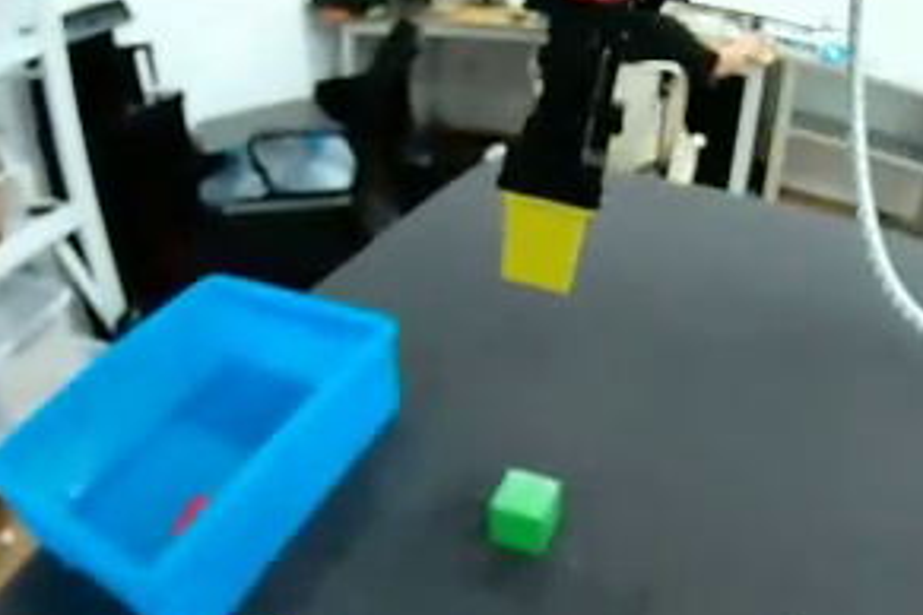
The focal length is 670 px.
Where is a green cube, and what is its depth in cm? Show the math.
Location: (524, 515)
Endpoints: (516, 552), (532, 471)
Size in the image = sqrt((532 - 516)^2 + (552 - 471)^2) = 83 px
True size: about 4.5 cm
Depth = focal length * true size / size in the image = 670 * 4.5 / 83 = 36.3 cm
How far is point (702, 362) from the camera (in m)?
0.510
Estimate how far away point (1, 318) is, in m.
1.196
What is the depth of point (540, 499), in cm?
35.5
